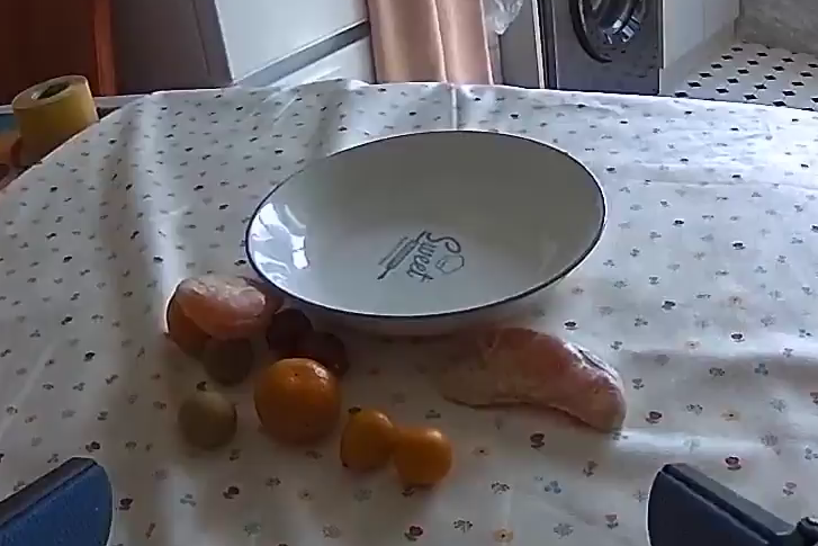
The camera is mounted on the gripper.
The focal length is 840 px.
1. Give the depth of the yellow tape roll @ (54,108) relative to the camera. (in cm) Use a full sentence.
From the viewpoint of this photo, the yellow tape roll @ (54,108) is 75.3 cm away.
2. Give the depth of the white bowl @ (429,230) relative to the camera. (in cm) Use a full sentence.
From the viewpoint of this photo, the white bowl @ (429,230) is 52.7 cm away.
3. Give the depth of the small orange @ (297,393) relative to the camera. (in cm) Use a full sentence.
From the viewpoint of this photo, the small orange @ (297,393) is 38.1 cm away.
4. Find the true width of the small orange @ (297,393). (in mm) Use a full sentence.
Side to side, the width of the small orange @ (297,393) is about 40 mm.
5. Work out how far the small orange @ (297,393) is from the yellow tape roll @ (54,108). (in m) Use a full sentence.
From the small orange @ (297,393) to the yellow tape roll @ (54,108) it is 0.505 m.
